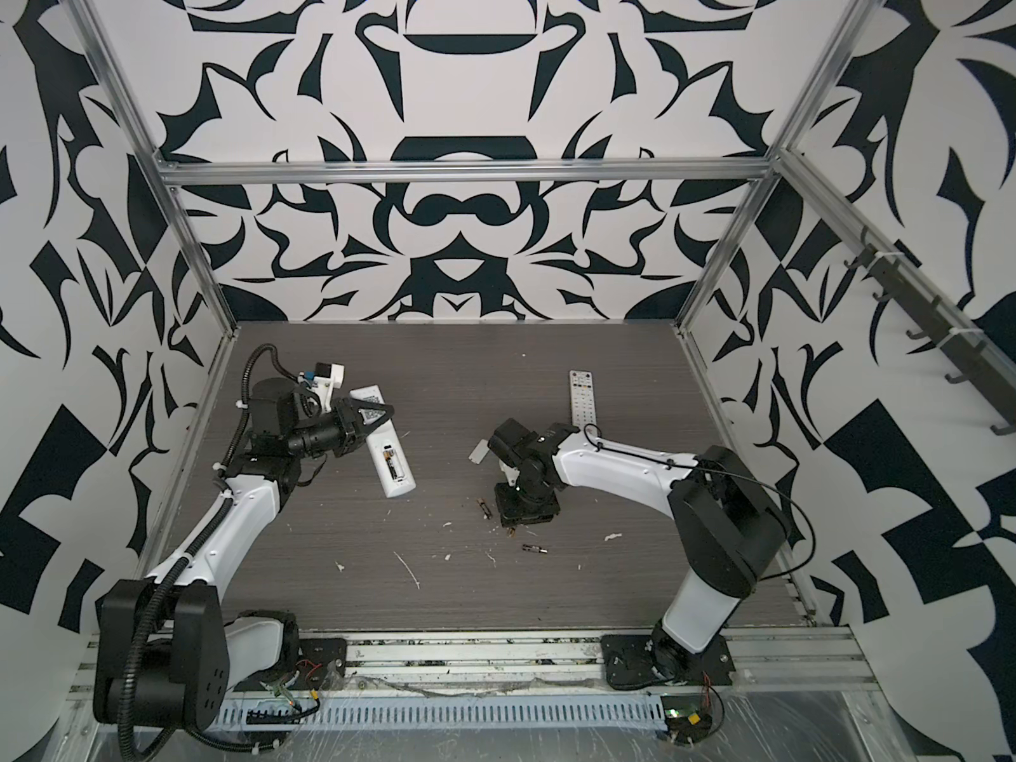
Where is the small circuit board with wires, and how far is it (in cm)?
(688, 719), 71.0 cm
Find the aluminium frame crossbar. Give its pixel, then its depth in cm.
(168, 171), 93.9 cm
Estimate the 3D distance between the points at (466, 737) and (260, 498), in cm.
47.0
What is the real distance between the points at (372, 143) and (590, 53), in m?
0.412
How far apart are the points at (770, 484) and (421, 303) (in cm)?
85.6
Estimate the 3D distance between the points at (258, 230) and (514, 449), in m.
0.756
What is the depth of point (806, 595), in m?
0.861
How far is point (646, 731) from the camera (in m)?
0.697
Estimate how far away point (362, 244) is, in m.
1.109
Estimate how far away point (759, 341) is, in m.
0.996
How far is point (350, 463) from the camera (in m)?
0.750
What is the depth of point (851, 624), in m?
0.780
